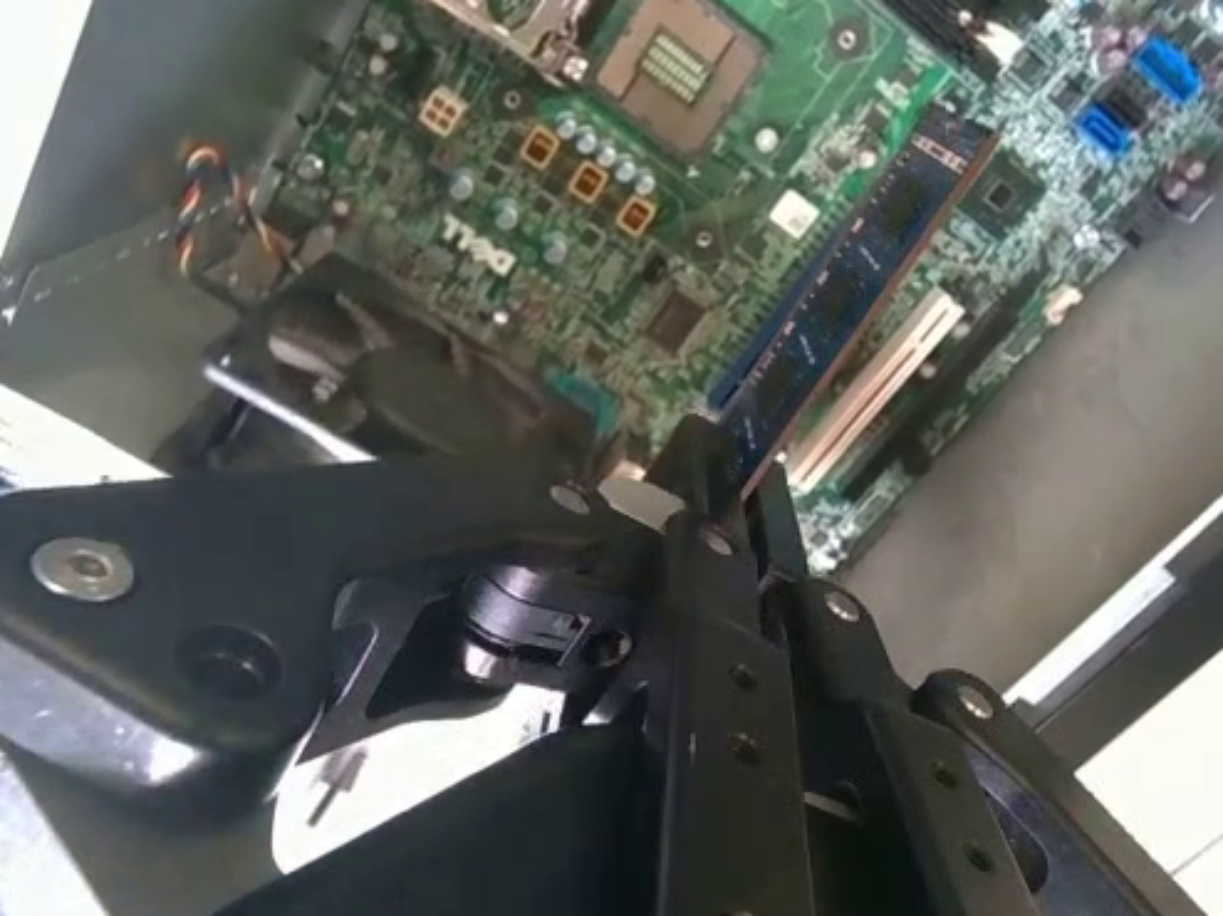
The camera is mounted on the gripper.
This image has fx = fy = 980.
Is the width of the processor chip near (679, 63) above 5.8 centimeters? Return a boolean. false
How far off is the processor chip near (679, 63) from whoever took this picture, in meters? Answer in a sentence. The estimated depth of the processor chip near (679, 63) from the camera is 0.304 meters.
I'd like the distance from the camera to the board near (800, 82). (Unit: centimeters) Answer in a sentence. From where the picture was taken, the board near (800, 82) is about 30.8 centimeters away.
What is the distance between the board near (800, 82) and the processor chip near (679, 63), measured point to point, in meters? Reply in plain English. Straight-line distance, the board near (800, 82) to the processor chip near (679, 63): 0.039 meters.
